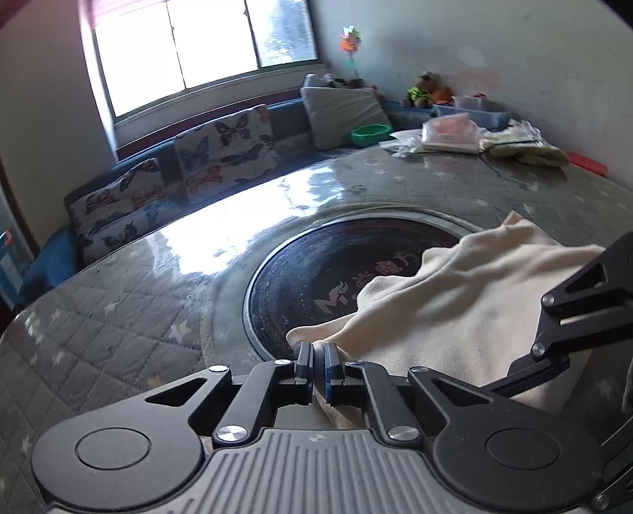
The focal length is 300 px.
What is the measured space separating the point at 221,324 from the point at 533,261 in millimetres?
283

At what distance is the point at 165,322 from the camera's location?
26.3cm

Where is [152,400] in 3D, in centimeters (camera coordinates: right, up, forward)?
(-4.9, -3.6, 7.1)

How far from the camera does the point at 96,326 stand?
276 millimetres

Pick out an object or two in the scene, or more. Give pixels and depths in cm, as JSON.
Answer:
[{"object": "cream cloth", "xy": [455, 312], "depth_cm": 19.6}, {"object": "green bowl", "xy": [370, 134], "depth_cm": 170.0}, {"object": "dark round inset", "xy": [316, 273], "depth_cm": 28.9}, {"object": "bench", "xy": [227, 176], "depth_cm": 155.1}]

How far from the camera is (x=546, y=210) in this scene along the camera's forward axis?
0.306 m

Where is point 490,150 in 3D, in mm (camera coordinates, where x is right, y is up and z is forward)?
(337, 250, 467)

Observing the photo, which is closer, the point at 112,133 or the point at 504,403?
the point at 504,403

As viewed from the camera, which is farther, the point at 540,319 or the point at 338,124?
the point at 338,124

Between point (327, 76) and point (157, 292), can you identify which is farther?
point (327, 76)

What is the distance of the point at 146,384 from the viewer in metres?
0.205

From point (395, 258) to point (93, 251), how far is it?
58.91 inches

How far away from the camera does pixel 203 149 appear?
1485 mm

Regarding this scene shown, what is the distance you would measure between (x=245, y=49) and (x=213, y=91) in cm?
58.4

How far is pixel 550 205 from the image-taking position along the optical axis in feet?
1.031

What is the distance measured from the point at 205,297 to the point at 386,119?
6.608 feet

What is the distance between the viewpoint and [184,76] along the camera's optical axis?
1.886 m

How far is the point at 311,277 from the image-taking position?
0.284 metres
